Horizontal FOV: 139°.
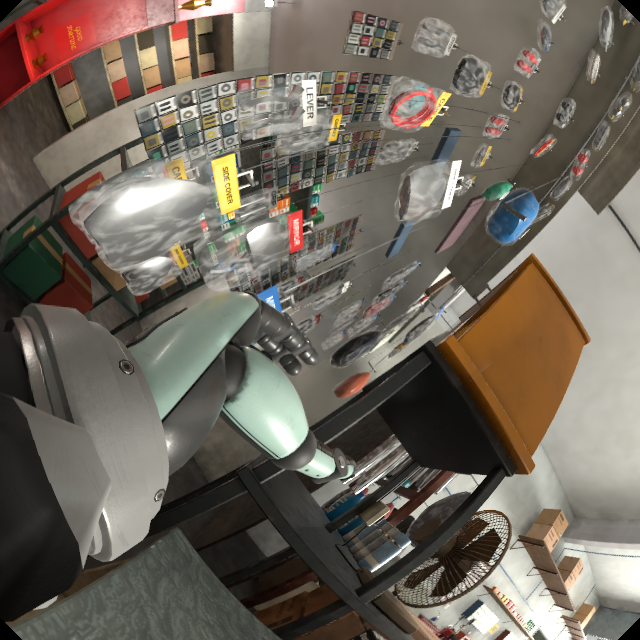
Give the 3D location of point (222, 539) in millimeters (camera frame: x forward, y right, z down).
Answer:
(1032, -541, 1218)

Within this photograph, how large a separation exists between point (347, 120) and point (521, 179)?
88.5 centimetres

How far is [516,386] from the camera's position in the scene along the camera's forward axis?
471 mm

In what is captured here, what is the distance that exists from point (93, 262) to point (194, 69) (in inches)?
145.73

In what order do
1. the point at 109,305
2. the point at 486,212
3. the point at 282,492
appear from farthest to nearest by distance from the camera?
the point at 109,305 → the point at 486,212 → the point at 282,492

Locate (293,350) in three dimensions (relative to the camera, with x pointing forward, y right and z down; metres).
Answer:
(0.196, -0.020, 0.023)

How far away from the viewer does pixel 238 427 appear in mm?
87

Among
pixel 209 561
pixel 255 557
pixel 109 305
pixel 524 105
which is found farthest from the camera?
pixel 109 305

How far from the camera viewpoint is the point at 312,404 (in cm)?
279.9

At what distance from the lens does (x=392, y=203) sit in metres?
1.613

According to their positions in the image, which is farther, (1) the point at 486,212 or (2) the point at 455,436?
(1) the point at 486,212

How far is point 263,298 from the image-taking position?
41.8 cm

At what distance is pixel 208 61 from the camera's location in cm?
216.9

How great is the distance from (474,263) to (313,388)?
2.149 m

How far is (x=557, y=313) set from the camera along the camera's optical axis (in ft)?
1.931

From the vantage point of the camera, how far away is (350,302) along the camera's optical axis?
2.872 meters

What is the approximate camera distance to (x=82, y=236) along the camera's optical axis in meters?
0.830

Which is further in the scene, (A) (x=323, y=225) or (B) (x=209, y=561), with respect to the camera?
(A) (x=323, y=225)

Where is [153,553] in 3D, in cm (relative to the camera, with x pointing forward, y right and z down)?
(19.6, -21.7, 30.5)

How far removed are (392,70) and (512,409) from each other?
5.461ft

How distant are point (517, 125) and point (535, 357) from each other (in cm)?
97.7

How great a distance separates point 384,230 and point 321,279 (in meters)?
0.659

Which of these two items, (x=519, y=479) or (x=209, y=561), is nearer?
(x=209, y=561)
